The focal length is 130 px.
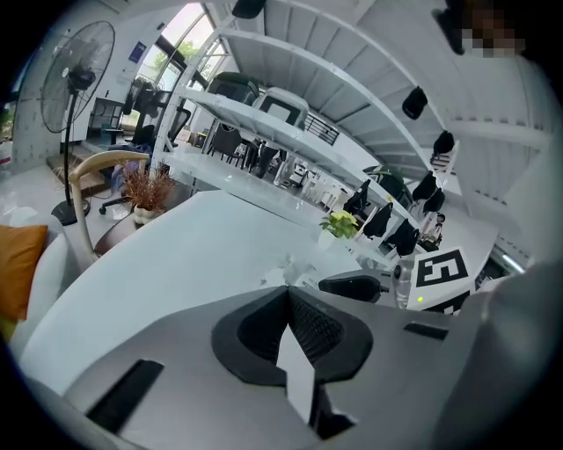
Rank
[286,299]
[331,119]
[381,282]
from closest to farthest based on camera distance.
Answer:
1. [286,299]
2. [381,282]
3. [331,119]

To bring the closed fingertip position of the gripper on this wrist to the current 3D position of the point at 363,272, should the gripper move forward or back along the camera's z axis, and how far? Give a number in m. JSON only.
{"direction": "forward", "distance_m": 0.072}

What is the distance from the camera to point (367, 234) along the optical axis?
0.792 metres

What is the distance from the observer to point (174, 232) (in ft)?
0.670

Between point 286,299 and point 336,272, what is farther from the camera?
point 336,272

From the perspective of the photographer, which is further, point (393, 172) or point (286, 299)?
point (393, 172)

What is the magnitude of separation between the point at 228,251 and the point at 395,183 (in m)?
1.180

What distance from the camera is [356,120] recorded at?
77.7cm

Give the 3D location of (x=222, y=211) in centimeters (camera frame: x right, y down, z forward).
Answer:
(-17.7, -3.4, 36.0)

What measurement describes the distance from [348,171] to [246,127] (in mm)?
899

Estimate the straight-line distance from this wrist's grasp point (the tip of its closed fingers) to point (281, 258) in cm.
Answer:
19.5

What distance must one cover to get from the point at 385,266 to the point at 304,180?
4.313 metres

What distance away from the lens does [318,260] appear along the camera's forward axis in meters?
0.374

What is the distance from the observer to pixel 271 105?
23.77 inches

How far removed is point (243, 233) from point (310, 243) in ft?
0.803

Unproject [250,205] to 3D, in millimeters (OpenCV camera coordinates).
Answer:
(-132, -71, 511)

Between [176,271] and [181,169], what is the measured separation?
0.666 metres

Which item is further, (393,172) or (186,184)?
(186,184)

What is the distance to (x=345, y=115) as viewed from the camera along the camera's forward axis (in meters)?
0.803

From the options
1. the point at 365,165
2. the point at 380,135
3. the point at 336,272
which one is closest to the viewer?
the point at 336,272

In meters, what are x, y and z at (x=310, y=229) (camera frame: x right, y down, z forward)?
(0.121, 0.030, 0.582)

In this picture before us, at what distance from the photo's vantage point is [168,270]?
144 millimetres

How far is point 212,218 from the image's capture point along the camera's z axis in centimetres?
30.7

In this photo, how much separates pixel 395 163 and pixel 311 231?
123.0 centimetres

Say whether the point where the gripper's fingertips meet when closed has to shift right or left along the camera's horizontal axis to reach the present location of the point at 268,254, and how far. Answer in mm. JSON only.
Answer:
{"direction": "left", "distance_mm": 42}

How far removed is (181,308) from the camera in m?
0.116

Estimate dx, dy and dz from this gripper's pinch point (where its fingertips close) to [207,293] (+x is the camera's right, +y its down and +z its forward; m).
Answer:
(-0.110, 0.042, 0.041)
